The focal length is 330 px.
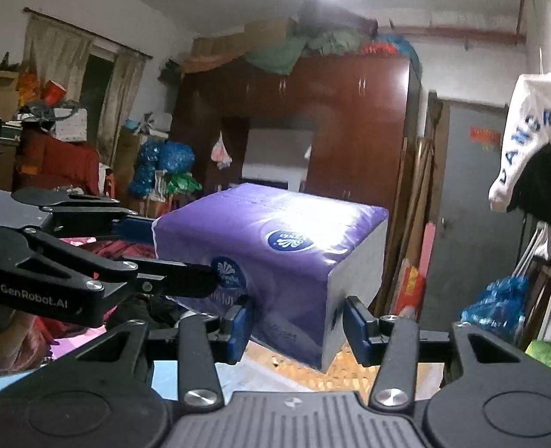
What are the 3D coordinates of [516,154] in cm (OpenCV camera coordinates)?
(84.7, -24.9, 90.4)

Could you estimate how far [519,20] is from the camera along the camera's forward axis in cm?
165.8

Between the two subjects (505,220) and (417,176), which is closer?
(505,220)

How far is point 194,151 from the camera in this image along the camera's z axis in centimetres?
341.6

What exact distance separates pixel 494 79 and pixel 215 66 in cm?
288.3

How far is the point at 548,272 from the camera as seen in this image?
1004mm

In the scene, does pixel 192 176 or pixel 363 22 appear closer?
pixel 363 22

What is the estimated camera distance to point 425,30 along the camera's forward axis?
2.494 metres

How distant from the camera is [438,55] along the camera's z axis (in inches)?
100.94

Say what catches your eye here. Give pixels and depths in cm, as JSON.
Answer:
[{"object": "white shirt", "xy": [534, 138], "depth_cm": 86.3}, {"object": "dark red wardrobe", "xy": [346, 130], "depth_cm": 251.4}, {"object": "grey door", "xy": [468, 204], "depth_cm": 226.5}]

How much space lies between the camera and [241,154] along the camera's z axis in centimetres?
361.8

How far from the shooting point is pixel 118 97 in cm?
337.9

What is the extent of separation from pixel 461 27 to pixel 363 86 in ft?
4.180

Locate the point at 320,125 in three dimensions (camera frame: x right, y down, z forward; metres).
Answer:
(0.371, -0.828, 2.634)

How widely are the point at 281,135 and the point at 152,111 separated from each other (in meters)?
1.676

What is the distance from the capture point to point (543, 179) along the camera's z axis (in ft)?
2.904

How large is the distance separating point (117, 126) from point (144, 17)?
1.486m

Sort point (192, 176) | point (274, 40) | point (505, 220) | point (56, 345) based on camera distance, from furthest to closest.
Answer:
1. point (192, 176)
2. point (274, 40)
3. point (505, 220)
4. point (56, 345)
